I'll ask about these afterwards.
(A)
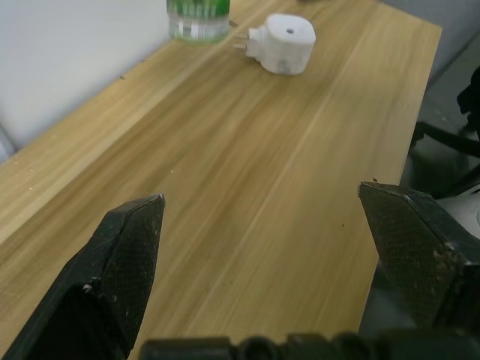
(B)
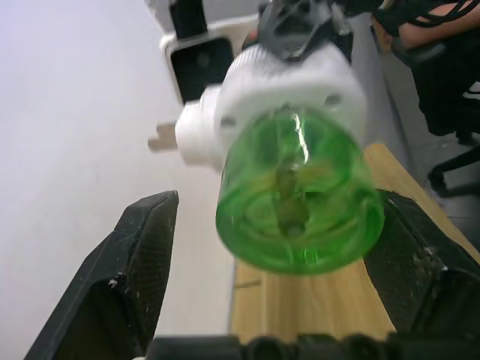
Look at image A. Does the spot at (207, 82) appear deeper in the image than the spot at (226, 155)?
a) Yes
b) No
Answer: a
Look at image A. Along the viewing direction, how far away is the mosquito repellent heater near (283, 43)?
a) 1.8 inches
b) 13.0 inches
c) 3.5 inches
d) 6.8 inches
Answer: b
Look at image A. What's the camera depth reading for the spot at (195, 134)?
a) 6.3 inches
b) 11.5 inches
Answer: b
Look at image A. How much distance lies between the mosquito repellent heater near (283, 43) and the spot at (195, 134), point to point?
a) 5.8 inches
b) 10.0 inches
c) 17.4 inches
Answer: a
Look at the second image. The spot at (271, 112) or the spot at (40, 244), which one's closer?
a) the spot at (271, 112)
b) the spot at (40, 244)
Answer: a
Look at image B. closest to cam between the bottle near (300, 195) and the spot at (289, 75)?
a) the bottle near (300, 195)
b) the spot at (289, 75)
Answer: a
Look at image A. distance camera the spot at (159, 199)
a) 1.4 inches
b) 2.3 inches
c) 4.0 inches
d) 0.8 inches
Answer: c
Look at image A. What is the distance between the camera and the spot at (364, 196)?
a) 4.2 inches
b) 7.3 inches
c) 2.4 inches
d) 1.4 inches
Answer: a
